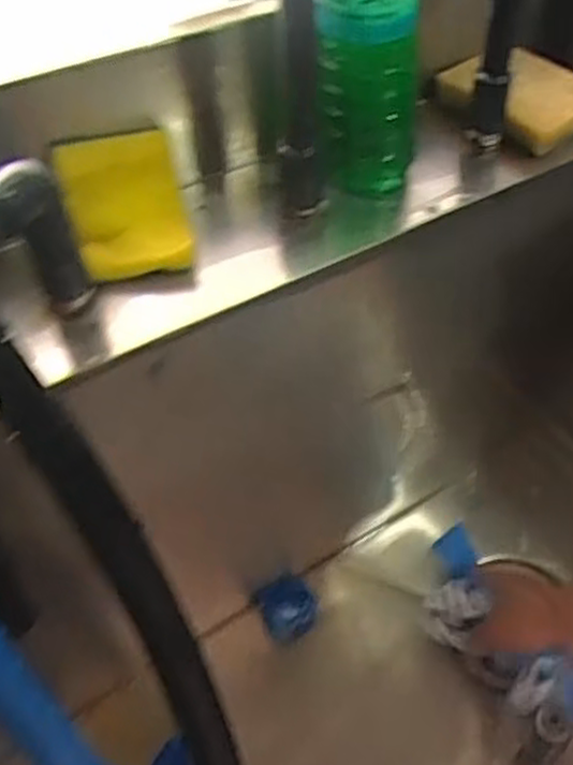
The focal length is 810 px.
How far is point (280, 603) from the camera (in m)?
0.682
